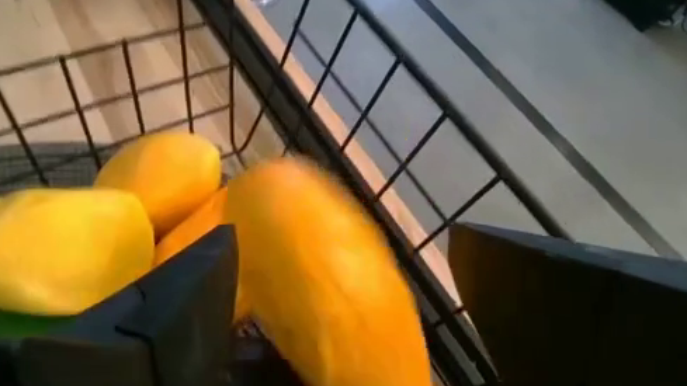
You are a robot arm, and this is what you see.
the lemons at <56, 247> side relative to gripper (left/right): left
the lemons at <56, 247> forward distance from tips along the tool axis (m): 0.04
